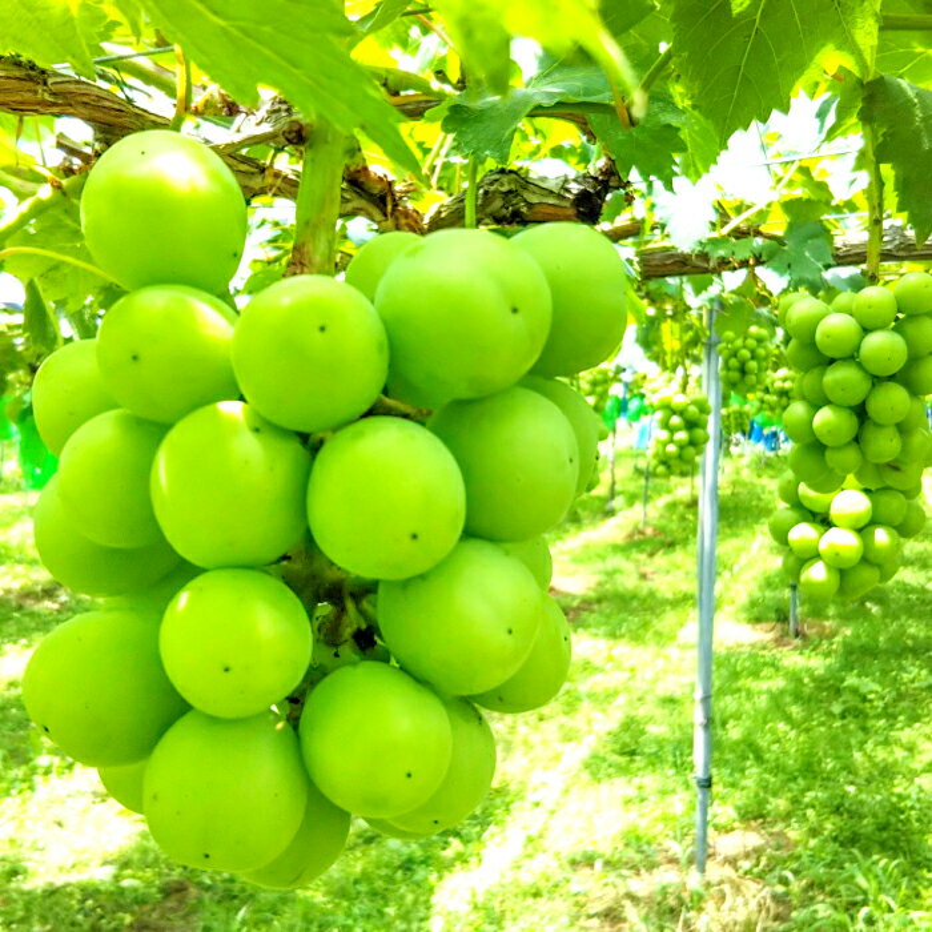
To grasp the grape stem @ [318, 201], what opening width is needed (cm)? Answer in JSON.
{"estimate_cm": 0.9}
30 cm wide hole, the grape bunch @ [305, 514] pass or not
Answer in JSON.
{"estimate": true}
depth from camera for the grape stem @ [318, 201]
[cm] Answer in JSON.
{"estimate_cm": 30.1}
